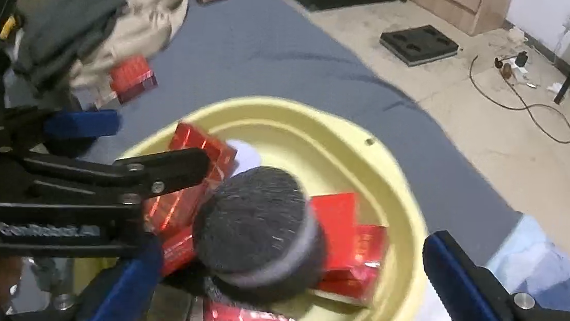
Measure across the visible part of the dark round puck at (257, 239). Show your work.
Real size ≈ 7.4 cm
Edge pixels: (230, 176), (283, 300)
Size in the image = √((283 - 230)² + (300 - 176)²) = 135 px
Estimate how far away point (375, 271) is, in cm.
19.0
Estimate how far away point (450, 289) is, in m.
0.085
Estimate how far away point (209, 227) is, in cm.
16.2
